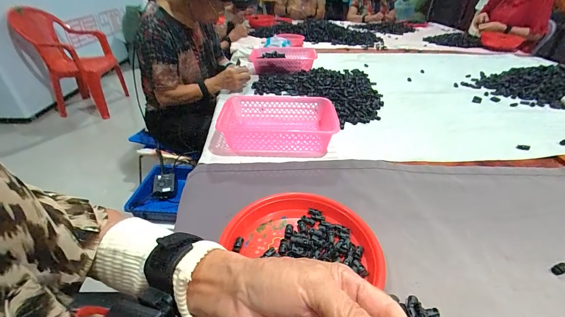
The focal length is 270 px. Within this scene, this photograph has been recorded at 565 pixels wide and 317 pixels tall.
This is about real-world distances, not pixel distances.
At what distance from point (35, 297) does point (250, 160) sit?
0.482 m

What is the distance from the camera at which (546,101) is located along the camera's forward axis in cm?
98.4

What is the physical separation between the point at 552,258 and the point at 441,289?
0.212 m

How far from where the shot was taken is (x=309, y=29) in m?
1.883

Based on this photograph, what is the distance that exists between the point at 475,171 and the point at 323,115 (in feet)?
1.351

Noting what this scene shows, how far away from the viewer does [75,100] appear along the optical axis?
1.972 metres

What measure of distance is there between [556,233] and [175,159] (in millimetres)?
1122

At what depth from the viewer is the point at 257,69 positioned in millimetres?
1286

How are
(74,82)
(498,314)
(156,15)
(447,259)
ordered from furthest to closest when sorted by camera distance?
(74,82)
(156,15)
(447,259)
(498,314)

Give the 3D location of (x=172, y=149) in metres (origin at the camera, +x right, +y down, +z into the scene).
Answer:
(-0.462, -0.040, 1.128)

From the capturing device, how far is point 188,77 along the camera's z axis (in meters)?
1.021

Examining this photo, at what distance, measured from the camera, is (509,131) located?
0.794m

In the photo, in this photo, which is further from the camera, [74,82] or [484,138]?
[74,82]

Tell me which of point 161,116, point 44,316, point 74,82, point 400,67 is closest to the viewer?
point 44,316

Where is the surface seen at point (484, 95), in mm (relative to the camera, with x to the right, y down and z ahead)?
(782, -245, 1039)

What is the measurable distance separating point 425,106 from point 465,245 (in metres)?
0.590

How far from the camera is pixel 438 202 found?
1.823 ft

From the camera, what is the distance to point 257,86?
109.7 cm

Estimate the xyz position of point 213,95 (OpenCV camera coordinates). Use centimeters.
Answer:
(-27.5, -25.5, 107.8)

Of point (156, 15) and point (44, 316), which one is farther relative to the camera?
point (156, 15)

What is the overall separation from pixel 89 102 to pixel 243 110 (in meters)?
1.753

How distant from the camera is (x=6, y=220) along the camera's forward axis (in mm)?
195

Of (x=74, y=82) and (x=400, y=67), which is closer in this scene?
(x=400, y=67)
